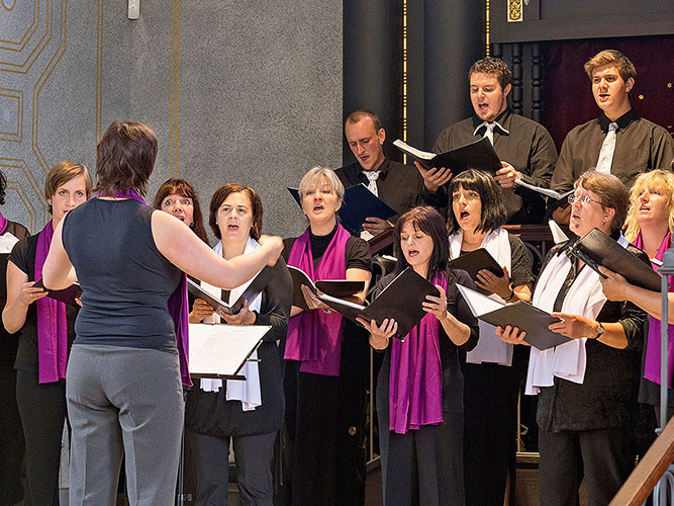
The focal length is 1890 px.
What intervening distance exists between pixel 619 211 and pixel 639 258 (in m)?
0.84

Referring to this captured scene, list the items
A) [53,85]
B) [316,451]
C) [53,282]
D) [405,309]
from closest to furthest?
[53,282]
[405,309]
[316,451]
[53,85]

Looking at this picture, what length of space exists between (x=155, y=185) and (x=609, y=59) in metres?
4.50

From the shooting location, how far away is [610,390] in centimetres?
690

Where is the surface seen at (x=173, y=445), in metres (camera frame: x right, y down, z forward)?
(-0.45, 0.53, 5.20)

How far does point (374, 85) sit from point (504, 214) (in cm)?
380

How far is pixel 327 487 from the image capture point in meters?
8.47

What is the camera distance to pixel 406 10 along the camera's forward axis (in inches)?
500

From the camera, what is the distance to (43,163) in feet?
38.3

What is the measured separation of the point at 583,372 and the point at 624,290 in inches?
23.6

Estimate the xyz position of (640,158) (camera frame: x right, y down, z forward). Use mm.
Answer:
(1535, -479, 9576)

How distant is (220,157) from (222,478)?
5.75 metres

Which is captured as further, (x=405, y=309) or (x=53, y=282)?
(x=405, y=309)

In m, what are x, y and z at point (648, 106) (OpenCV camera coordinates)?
(2.07, -0.97, 12.59)

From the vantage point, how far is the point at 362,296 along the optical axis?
26.9ft

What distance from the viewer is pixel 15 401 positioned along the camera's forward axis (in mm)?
8551

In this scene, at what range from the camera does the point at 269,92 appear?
503 inches

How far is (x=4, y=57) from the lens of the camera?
11430mm

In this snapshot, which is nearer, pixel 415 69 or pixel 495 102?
pixel 495 102

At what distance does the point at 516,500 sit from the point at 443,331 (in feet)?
4.96

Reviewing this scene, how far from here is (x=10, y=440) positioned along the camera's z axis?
8529 mm

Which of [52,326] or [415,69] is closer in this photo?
[52,326]

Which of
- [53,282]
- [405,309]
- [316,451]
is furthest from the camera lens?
[316,451]
